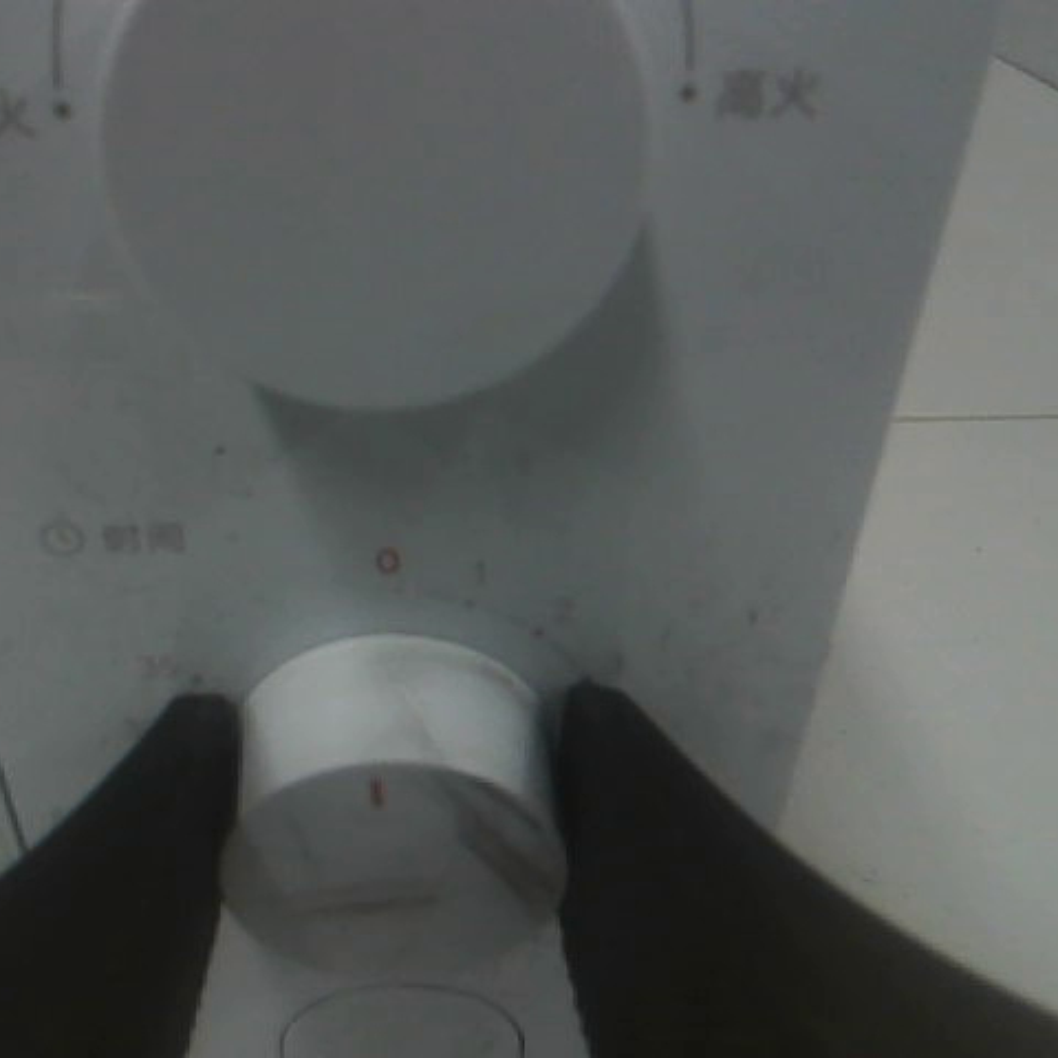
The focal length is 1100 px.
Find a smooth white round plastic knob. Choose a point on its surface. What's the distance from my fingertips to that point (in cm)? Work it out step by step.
Where the fingertips would meet: at (388, 771), depth ≈ 12.0 cm
Smooth white round plastic knob: at (375, 197), depth ≈ 7.3 cm
Forward = object depth - fingertip depth = 7.3 - 12.0 = -4.7 cm
Right of the fingertips ≈ -0.1 cm
Down from the fingertips ≈ -5.0 cm
Distance = sqrt(forward^2 + right^2 + down^2) = sqrt((-4.7)^2 + (-0.1)^2 + (-5.0)^2) = 6.9 cm
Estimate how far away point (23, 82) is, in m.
0.086
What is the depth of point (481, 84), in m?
0.069
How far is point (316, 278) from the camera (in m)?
0.077
